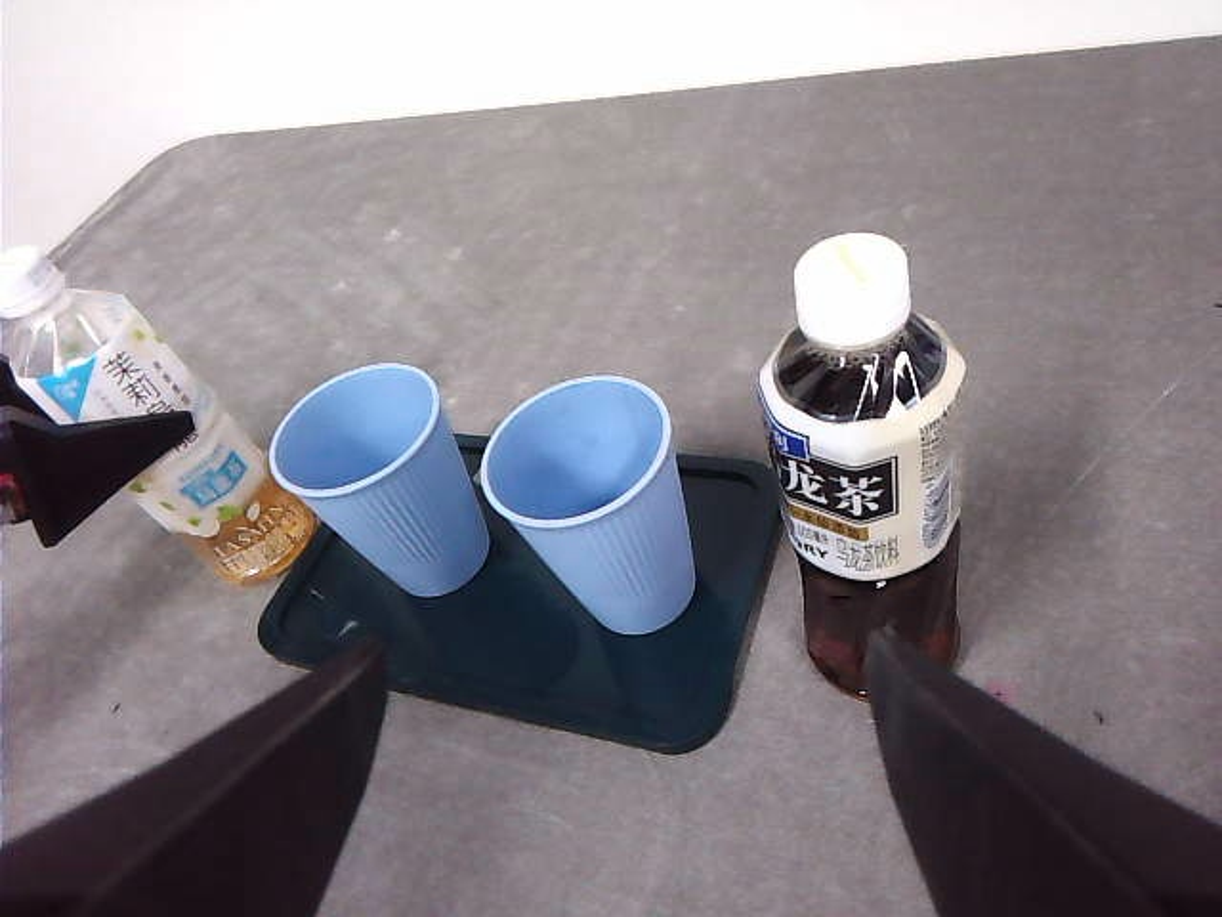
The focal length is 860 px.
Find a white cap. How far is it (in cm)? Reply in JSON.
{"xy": [850, 277], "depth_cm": 23.2}
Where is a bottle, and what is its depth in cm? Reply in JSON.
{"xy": [860, 386], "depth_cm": 24.4}
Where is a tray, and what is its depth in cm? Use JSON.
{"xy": [506, 644], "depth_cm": 42.3}
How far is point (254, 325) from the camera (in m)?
0.679
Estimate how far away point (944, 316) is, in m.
0.501
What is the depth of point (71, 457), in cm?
36.9
